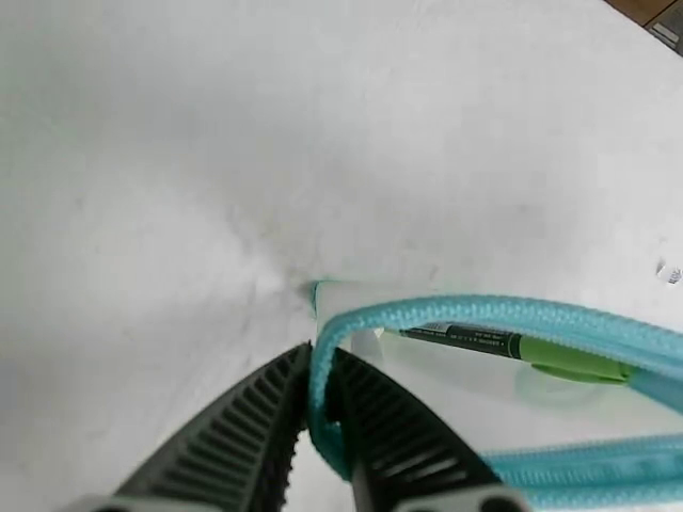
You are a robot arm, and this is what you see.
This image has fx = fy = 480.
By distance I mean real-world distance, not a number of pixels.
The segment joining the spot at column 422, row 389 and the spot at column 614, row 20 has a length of 305 mm.
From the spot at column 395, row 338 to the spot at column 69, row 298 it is 194 mm.
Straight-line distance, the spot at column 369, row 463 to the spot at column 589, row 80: 354 mm.
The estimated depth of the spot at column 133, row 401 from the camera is 278 mm.
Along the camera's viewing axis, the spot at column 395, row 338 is 306 mm out.
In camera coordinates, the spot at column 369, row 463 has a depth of 88 mm.
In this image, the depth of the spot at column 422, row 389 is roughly 307 mm.
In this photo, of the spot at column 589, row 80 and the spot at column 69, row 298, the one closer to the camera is the spot at column 69, row 298.
